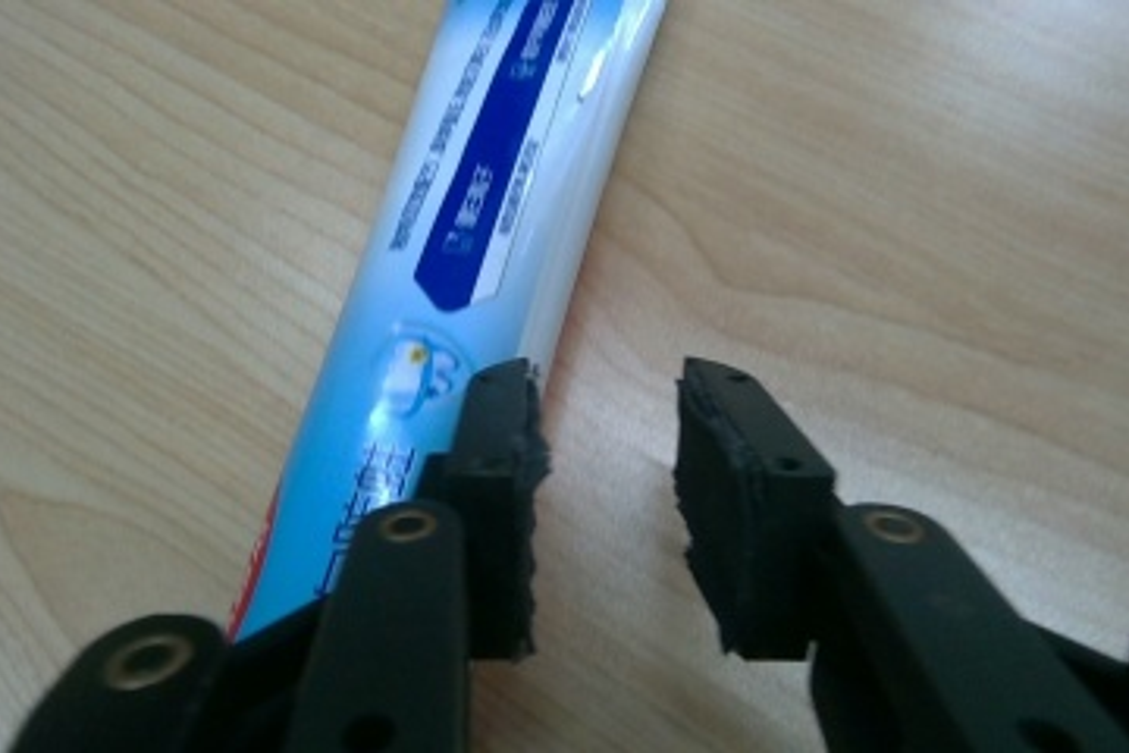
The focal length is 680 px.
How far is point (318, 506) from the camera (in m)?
0.089
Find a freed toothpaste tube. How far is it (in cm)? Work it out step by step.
Location: (453, 305)
Endpoints: (354, 286), (549, 355)
Apparent size = sqrt((549 - 354)^2 + (355 - 286)^2) = 207 px
Actual size ≈ 3.7 cm
Depth = focal length * actual size / apparent size = 680 * 3.7 / 207 = 12.2 cm
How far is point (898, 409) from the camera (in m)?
0.131
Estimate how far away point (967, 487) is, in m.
0.124
